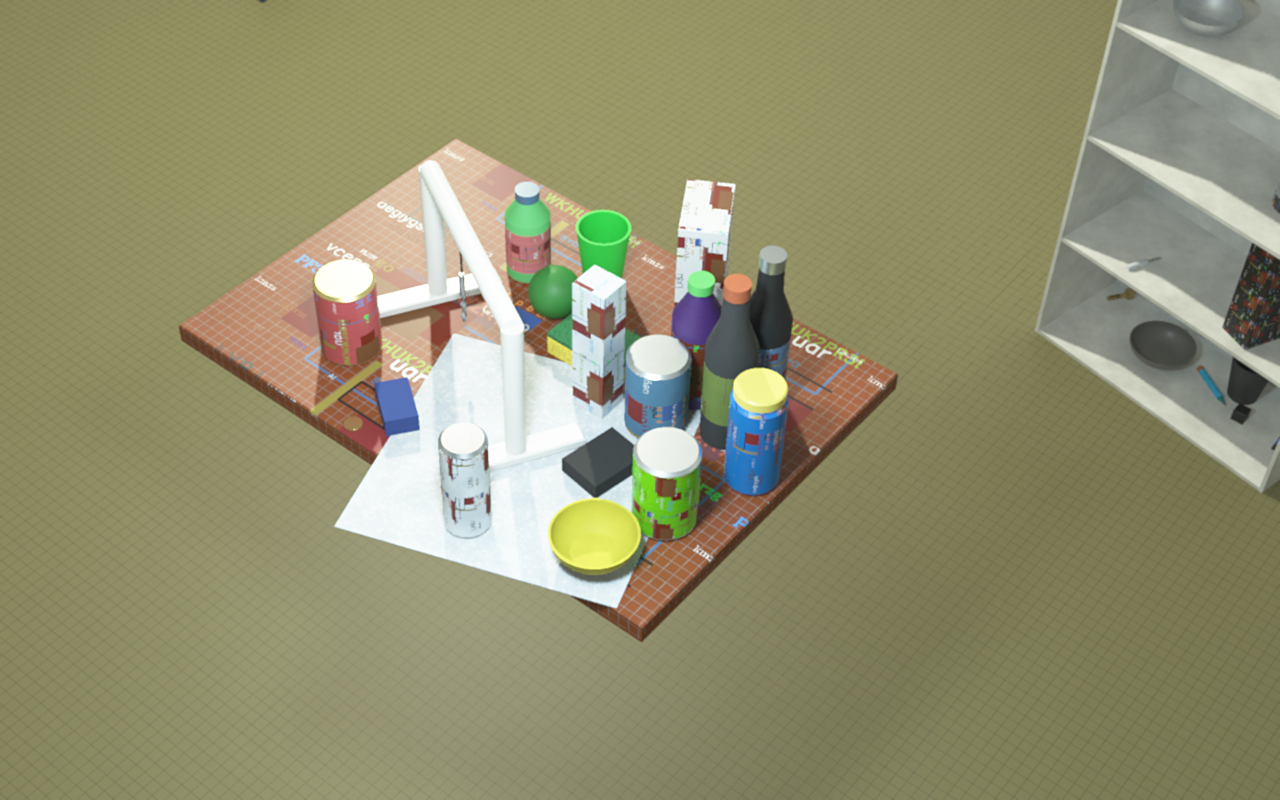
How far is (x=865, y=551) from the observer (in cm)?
307.7

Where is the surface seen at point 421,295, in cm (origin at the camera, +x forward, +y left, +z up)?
(220.2, 27.2, 13.0)

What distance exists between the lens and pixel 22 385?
330.7 cm

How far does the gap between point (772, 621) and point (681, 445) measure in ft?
3.70

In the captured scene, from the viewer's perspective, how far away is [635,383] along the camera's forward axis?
6.530ft

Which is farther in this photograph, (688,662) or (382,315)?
(688,662)

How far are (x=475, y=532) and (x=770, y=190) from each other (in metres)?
2.00

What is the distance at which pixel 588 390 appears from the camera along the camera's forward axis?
2.06 meters

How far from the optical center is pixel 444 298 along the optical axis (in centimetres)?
220.5

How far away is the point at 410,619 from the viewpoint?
2.94 metres

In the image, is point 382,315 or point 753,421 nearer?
point 753,421

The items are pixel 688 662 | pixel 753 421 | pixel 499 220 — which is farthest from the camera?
pixel 688 662

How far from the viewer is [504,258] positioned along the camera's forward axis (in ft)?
7.47

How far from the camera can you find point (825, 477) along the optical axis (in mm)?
3198

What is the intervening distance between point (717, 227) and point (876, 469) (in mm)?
1250

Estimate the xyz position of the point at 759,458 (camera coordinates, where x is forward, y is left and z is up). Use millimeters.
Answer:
(1949, -132, -64)

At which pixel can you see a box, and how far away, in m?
[705,234], 2.054 m

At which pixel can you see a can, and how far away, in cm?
(656, 384), 197.7 cm

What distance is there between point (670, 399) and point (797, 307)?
61.37 inches
